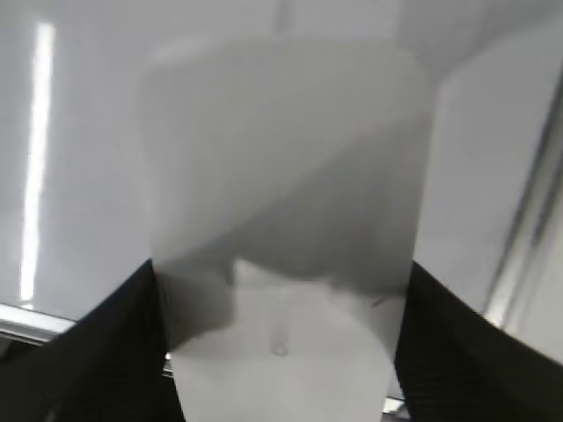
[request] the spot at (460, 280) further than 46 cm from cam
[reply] No.
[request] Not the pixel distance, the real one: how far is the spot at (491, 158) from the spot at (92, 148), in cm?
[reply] 19.7 cm.
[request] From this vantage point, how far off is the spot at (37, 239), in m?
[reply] 0.243 m.
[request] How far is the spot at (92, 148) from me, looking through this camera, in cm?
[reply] 22.3 cm.
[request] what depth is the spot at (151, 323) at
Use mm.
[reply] 98 mm.
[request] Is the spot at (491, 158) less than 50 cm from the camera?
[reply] Yes.
